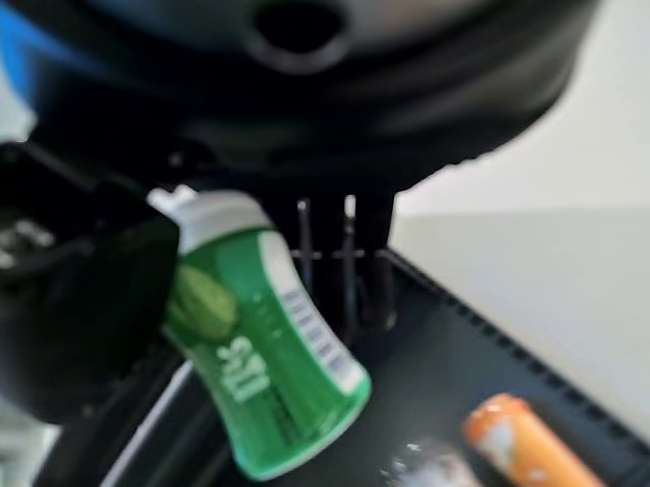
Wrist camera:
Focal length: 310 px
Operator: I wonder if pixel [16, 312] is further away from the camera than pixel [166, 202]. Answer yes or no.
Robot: no
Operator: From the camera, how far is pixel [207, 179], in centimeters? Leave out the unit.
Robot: 7.5
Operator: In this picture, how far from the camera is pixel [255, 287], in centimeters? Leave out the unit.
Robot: 7.9
